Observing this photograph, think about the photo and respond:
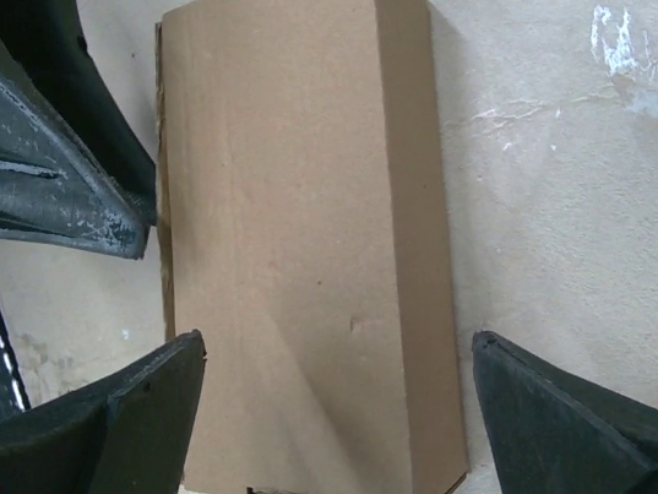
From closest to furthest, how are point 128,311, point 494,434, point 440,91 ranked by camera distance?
point 494,434 → point 440,91 → point 128,311

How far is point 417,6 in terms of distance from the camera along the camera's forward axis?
0.639ft

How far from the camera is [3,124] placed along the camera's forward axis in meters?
0.17

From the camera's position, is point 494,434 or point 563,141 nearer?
point 494,434

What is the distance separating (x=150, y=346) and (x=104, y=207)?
12.3 centimetres

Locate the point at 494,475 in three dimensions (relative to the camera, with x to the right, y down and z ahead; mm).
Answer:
(59, 81, 189)

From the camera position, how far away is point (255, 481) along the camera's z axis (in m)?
0.18

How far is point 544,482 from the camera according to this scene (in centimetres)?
9.8

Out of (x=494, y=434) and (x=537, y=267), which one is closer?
(x=494, y=434)

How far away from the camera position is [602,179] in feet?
0.57

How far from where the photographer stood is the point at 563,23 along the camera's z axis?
18.2 centimetres

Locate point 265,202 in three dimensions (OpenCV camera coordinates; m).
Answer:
(-0.021, -0.015, 0.178)

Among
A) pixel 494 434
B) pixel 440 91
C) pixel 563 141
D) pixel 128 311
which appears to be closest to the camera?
pixel 494 434

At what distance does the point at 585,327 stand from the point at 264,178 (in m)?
0.12

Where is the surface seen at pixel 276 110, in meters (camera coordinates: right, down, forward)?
(-0.017, -0.045, 0.177)

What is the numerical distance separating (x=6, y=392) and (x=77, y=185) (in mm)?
229

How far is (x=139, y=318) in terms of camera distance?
282mm

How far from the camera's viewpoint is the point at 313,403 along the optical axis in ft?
0.54

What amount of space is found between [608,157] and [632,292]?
4.5 centimetres

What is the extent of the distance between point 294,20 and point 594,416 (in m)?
0.15

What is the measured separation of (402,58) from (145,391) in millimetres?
130

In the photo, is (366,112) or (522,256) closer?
(366,112)

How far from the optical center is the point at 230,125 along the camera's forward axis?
18.7cm
